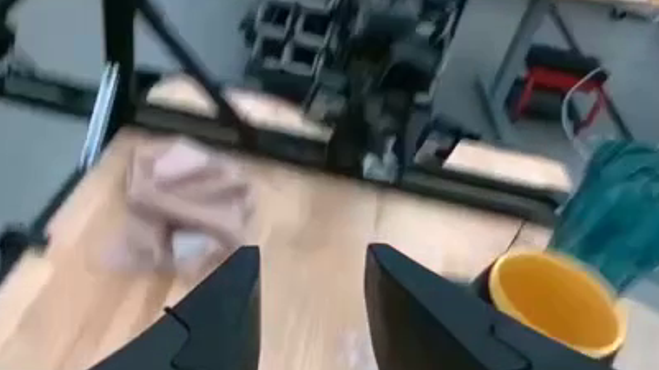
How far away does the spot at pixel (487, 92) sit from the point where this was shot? 2992 mm
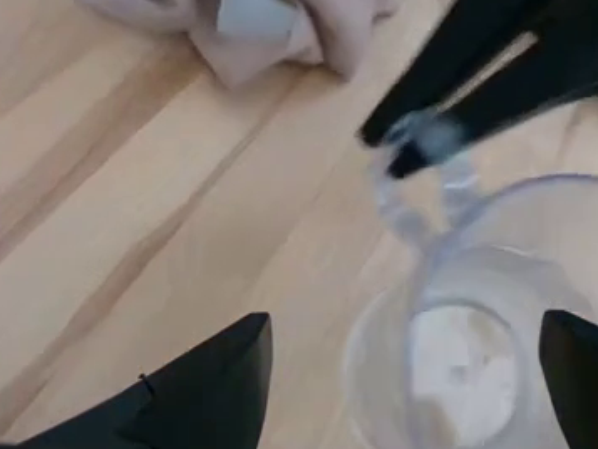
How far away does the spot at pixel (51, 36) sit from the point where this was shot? 293 mm
